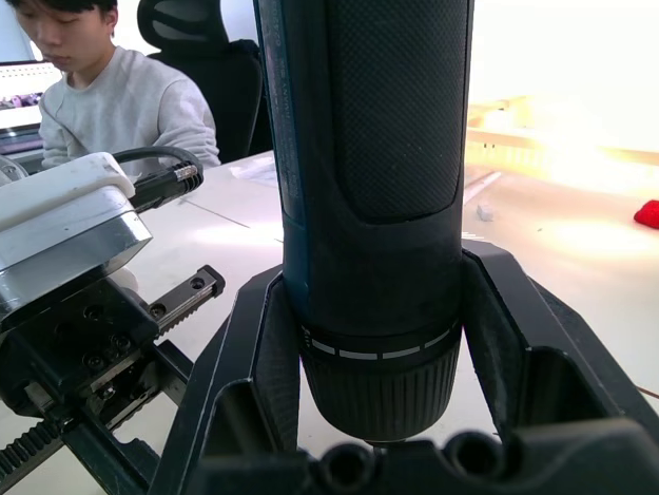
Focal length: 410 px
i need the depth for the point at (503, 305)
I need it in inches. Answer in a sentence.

Seen from the camera, the point at (503, 305) lies at a depth of 2.6 in.

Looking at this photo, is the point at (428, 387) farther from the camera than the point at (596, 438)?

Yes

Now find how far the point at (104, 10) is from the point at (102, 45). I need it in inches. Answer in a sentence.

The distance from the point at (102, 45) to the point at (104, 10) is 2.7 in.

